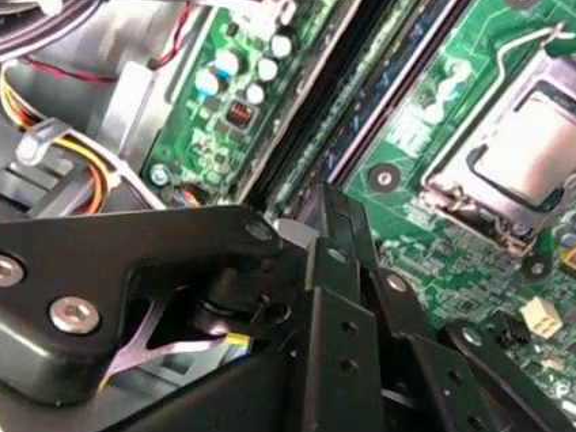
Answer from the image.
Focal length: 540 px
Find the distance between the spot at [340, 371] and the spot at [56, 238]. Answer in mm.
50
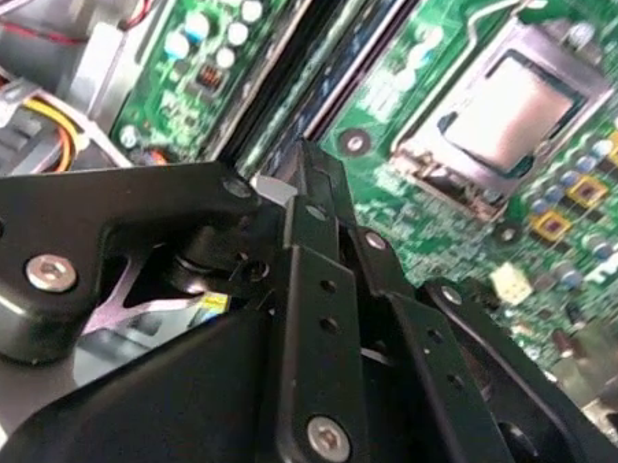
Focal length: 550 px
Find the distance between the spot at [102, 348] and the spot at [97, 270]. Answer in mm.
209
